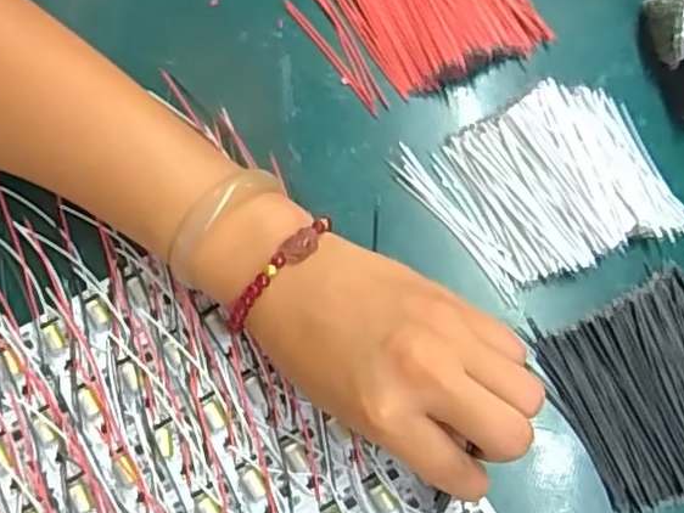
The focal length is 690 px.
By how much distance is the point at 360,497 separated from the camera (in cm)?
30.4

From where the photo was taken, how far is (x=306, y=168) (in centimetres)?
35.6

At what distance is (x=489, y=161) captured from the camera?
348 mm

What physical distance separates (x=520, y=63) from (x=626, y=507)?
226 millimetres

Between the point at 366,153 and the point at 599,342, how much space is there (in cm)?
14.4

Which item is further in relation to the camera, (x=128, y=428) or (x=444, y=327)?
(x=128, y=428)

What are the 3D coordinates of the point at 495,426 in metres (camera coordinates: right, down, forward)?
(0.056, 0.063, 0.255)

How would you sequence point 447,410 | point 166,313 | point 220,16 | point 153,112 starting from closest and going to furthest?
1. point 447,410
2. point 153,112
3. point 166,313
4. point 220,16

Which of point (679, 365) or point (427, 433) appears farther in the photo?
point (679, 365)

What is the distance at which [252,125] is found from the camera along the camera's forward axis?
0.364 m

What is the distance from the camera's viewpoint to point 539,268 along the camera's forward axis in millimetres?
338

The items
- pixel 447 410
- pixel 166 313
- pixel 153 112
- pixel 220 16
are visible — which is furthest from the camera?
pixel 220 16

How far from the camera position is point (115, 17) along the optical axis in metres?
0.377

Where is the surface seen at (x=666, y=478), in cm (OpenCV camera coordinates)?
(14.1, 9.8, 30.8)

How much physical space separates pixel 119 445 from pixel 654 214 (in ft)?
0.900

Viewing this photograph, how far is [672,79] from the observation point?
0.372 m

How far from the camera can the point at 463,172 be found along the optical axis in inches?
13.90

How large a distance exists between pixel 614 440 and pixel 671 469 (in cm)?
2.5

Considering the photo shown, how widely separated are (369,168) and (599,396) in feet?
0.505

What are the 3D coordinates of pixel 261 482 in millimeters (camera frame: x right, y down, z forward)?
(-36, 101, 301)

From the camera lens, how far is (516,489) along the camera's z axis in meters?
0.311

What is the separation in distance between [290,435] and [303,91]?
0.178m
